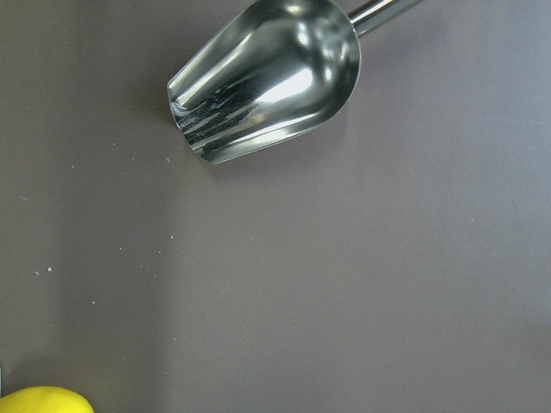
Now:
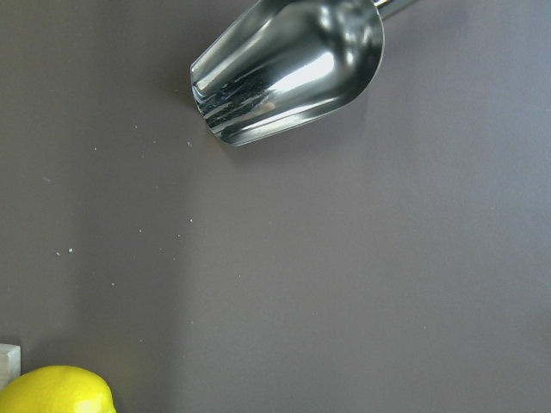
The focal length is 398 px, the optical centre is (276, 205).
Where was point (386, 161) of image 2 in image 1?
[366, 174]
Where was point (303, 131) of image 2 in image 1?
[283, 147]
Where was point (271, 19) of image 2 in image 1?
[251, 33]
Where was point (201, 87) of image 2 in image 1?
[181, 102]
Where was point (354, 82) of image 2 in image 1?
[332, 98]
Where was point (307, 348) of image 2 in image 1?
[291, 363]
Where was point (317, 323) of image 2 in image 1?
[300, 337]
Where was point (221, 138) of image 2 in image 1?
[201, 156]
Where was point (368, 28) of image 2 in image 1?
[345, 45]
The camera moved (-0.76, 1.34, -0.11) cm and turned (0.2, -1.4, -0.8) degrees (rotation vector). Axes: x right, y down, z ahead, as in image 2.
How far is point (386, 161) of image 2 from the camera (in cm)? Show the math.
Same point in image 1: (366, 174)
Lens distortion: small
Corrected for the turn = (366, 174) rotated by (-0.2, 1.4, 0.8) degrees = (377, 177)
Parallax in y = 177 - 161 = 16 px
Pixels from centre = 177 - 205 = -28 px
Depth = (focal length · move down - pixels from centre · move ahead) / parallax = (398 · 1.34 - (-28) · (-0.11)) / 16 = (533.32 - 3.08) / 16 = 530.24 / 16 = 33.1 cm
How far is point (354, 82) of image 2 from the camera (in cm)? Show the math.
Same point in image 1: (332, 98)
Lens distortion: small
Corrected for the turn = (332, 98) rotated by (-0.2, 1.4, 0.8) degrees = (343, 100)
Parallax in y = 100 - 82 = 18 px
Pixels from centre = 100 - 205 = -105 px
Depth = (focal length · move down - pixels from centre · move ahead) / parallax = (398 · 1.34 - (-105) · (-0.11)) / 18 = (533.32 - 11.55) / 18 = 521.77 / 18 = 29.0 cm
